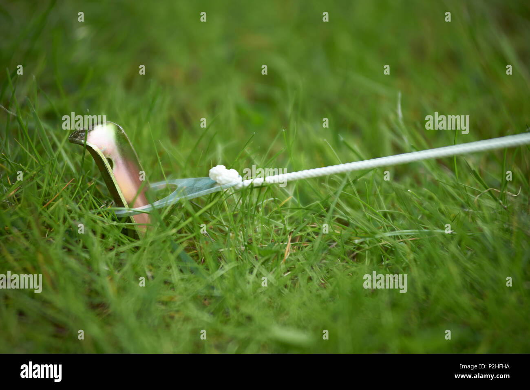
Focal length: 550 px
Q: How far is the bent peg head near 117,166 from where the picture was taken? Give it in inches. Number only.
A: 8.9
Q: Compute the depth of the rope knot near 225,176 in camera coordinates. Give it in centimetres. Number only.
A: 22.5
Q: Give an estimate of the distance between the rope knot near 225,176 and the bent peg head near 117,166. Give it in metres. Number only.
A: 0.044
